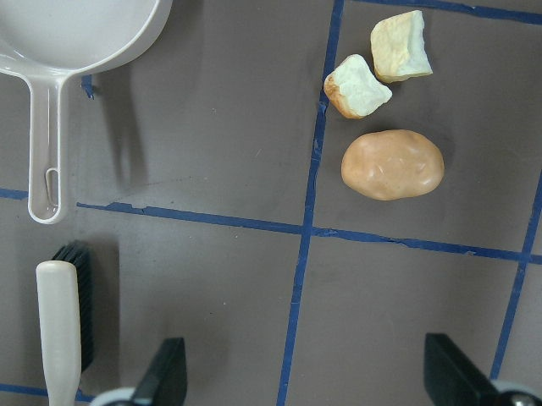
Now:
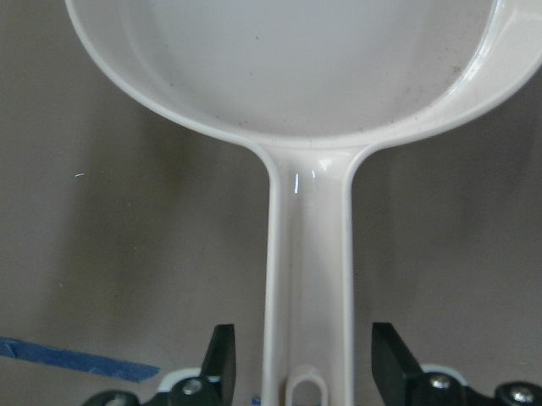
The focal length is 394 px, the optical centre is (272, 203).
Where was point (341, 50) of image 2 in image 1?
[94, 19]
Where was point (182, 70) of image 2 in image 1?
[14, 36]
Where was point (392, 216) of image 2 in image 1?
[132, 108]
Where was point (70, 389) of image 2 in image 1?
out of view
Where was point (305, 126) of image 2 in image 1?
[80, 62]
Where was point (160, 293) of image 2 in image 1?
[24, 155]
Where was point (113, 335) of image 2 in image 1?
[5, 177]
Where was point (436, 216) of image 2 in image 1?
[154, 107]
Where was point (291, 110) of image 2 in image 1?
[73, 54]
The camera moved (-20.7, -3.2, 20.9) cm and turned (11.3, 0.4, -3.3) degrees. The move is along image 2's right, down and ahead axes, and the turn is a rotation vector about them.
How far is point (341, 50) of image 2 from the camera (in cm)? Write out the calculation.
Match in image 1: (94, 19)
Lens distortion: small
Without the rotation = (94, 19) rotated by (-11.3, -0.4, 3.3) degrees = (111, 97)
Parallax in x = 111 - 341 = -230 px
Pixels from centre = 111 - 272 = -161 px
Depth = (focal length × move right - pixels from centre × move ahead) / parallax = (394 × (-20.7) - (-161) × 20.9) / (-230) = (-8155.8 - (-3364.9)) / (-230) = -4790.9 / (-230) = 20.8 cm
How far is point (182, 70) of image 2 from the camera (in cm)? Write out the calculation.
Match in image 1: (14, 36)
Lens distortion: small
Without the rotation = (14, 36) rotated by (-11.3, -0.4, 3.3) degrees = (34, 108)
Parallax in x = 34 - 182 = -148 px
Pixels from centre = 34 - 272 = -238 px
Depth = (focal length × move right - pixels from centre × move ahead) / parallax = (394 × (-20.7) - (-238) × 20.9) / (-148) = (-8155.8 - (-4974.2)) / (-148) = -3181.6 / (-148) = 21.5 cm
